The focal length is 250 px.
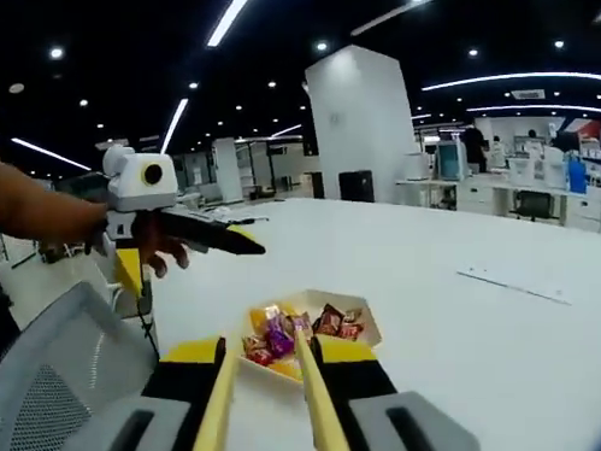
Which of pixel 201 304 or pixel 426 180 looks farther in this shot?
pixel 426 180

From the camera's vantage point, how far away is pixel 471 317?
0.326 m

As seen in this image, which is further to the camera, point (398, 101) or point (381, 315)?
point (398, 101)

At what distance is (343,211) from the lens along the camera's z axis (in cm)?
129.5

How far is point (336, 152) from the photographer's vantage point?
335.2 cm

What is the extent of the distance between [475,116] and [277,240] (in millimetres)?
6951

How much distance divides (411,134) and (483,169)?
140.1 centimetres

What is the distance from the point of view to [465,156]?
6.875 ft

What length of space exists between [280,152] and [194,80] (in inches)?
110.79

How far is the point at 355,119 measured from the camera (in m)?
2.967

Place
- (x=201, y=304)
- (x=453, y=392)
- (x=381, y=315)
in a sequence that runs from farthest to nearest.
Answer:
(x=201, y=304) > (x=381, y=315) > (x=453, y=392)

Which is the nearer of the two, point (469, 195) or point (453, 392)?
point (453, 392)

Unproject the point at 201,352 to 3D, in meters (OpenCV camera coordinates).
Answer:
(-0.036, 0.049, 0.082)

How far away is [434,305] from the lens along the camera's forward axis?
0.387m

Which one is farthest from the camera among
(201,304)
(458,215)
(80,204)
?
(458,215)

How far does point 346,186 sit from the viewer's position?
3.035m

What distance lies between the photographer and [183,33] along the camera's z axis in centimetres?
205.4

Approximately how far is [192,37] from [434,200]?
3.811 metres

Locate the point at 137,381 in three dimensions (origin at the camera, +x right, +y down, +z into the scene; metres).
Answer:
(-0.212, 0.214, 0.242)

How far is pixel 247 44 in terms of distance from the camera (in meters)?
2.654

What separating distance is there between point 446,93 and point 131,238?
650.6 centimetres

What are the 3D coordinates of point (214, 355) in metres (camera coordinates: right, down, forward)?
(-0.031, 0.048, 0.082)

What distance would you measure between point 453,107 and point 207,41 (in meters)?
6.016
